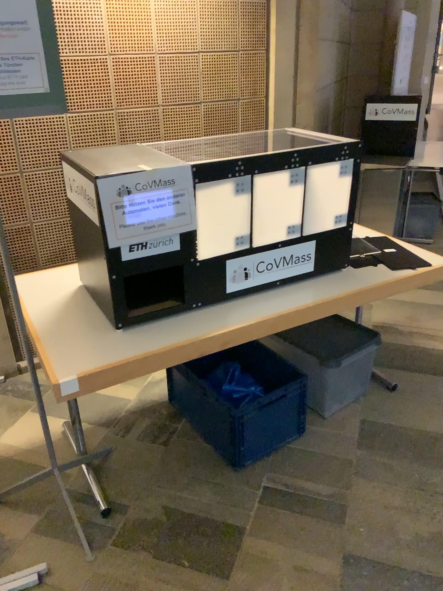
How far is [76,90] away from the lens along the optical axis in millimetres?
2381

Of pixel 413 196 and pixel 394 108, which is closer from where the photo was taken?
pixel 394 108

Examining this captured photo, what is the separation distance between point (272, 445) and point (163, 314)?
0.82 meters

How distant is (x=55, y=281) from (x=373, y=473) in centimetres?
151

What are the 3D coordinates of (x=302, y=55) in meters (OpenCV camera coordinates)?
(0.49, -1.41, 2.96)

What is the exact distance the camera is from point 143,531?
5.87 ft

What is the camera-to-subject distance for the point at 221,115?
2.83 meters

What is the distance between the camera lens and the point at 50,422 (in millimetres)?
2287

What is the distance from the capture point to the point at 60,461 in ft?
6.59

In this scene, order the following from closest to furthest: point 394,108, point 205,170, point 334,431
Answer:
1. point 205,170
2. point 334,431
3. point 394,108

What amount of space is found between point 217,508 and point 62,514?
0.58 m

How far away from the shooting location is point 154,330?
164 cm

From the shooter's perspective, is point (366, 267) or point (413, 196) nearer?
point (366, 267)

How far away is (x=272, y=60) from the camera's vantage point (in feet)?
9.27

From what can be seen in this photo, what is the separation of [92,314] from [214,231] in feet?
1.73

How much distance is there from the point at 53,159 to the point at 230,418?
1.51 m

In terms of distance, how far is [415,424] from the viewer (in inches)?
88.1

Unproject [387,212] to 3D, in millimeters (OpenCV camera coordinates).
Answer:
(1385, -635, 4074)

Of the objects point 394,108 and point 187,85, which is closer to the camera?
point 187,85

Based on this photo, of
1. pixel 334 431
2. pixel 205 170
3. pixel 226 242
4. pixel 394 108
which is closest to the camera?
pixel 205 170

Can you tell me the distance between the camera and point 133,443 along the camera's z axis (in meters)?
2.19

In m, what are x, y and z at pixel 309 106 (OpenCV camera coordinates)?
(0.57, -1.17, 3.13)

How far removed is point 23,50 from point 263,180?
2.67 feet
